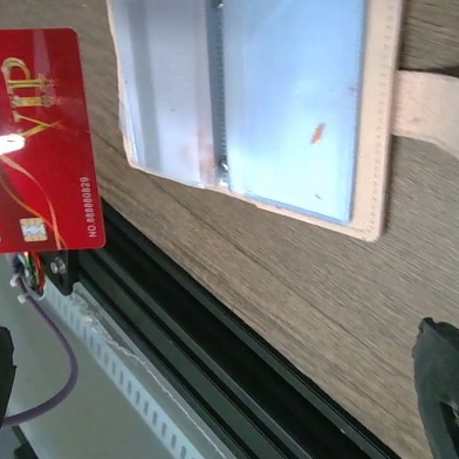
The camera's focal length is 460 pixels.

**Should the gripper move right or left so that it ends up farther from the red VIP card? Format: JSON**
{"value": "right"}

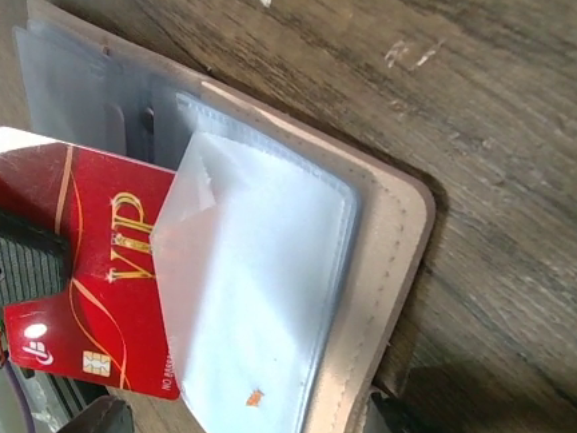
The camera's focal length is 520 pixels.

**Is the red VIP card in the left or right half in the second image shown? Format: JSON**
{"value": "left"}

